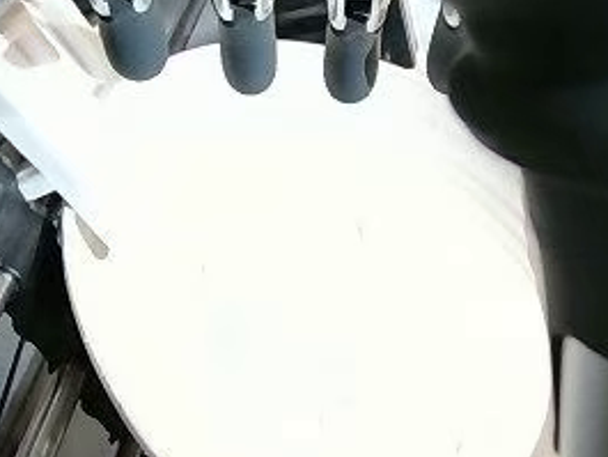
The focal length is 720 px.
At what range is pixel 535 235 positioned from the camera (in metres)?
0.067

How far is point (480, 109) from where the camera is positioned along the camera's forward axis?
0.062m

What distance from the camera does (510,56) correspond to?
57mm

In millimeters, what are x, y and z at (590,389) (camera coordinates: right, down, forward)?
(27, 15, 68)

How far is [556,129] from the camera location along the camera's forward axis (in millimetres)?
57

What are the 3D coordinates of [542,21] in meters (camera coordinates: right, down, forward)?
(0.018, -0.015, 0.053)

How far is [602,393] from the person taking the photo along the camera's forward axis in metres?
0.067

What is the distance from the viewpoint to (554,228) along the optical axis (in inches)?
2.51

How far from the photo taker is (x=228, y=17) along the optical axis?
0.173 m

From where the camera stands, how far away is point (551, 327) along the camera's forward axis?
0.232ft
